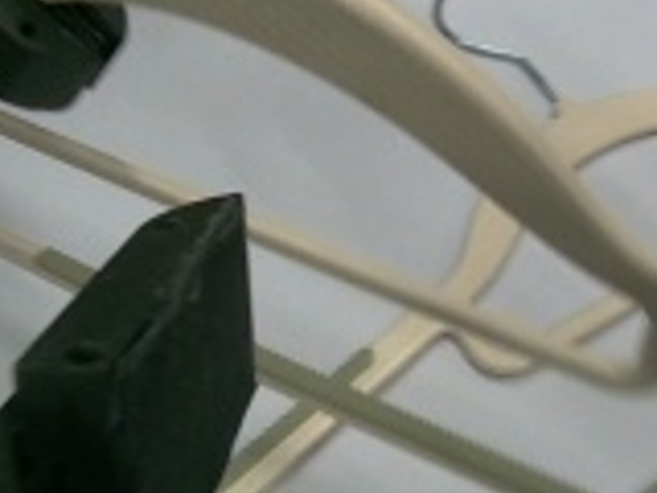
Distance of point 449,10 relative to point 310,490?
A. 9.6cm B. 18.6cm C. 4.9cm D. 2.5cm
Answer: B
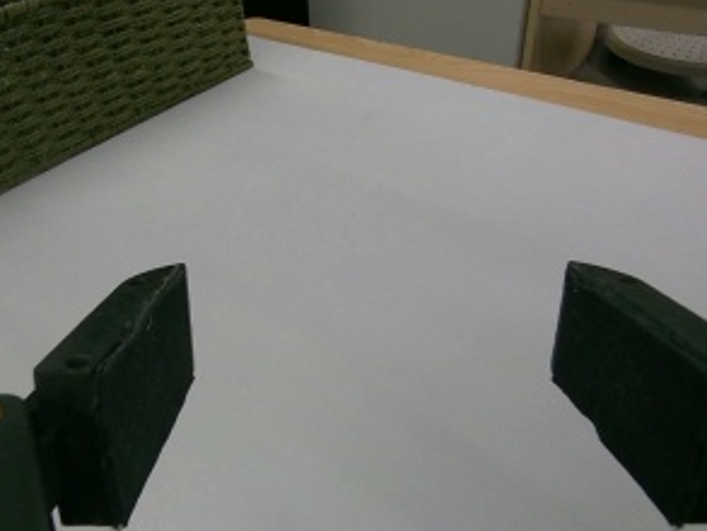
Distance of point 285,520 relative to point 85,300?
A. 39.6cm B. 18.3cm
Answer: B
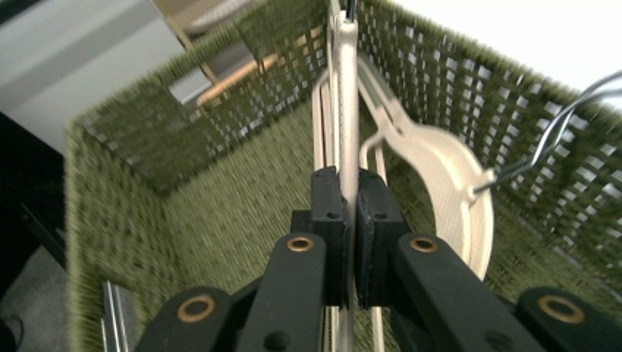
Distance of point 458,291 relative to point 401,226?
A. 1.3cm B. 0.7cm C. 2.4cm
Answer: C
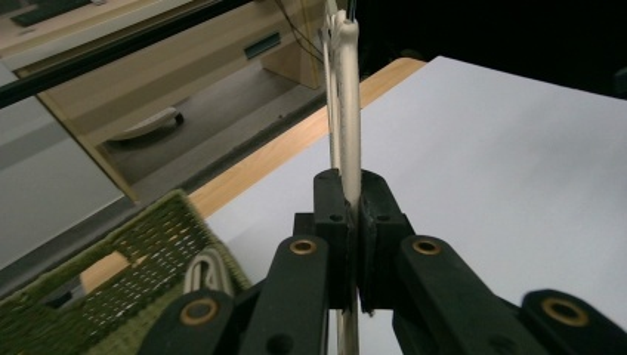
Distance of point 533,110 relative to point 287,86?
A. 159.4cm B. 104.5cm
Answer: A
